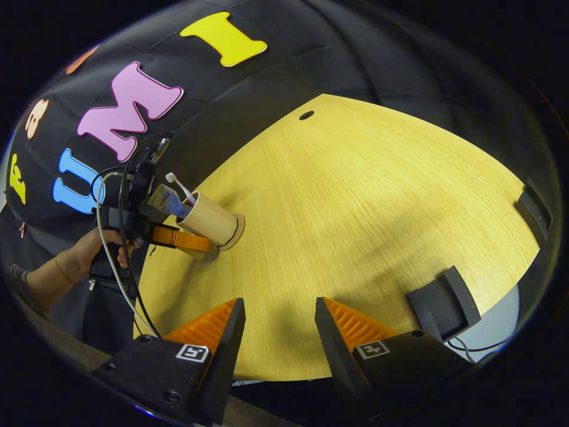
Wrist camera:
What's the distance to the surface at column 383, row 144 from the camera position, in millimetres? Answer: 248 millimetres
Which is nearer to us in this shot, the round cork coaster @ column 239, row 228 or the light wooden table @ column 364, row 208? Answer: the light wooden table
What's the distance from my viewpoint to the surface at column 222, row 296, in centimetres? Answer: 27.8 centimetres
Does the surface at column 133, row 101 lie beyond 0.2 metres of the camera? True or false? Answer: true
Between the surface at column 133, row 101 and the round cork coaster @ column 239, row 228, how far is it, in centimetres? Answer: 59.2 centimetres
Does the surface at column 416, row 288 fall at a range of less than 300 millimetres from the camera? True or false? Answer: true
